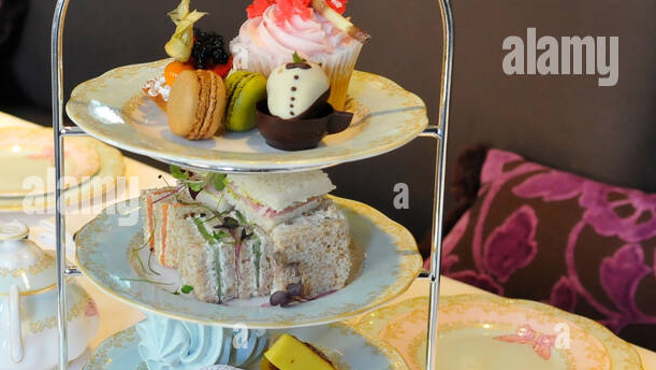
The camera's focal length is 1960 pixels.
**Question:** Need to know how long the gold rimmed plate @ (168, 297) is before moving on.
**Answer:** 8in or so.

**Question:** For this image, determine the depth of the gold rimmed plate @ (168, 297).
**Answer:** Estimated at 45in.

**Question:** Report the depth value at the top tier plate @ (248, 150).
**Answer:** 44in.

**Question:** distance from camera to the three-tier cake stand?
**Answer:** The camera is 44in from the three-tier cake stand.

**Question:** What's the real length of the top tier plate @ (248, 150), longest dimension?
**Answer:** 8in or so.

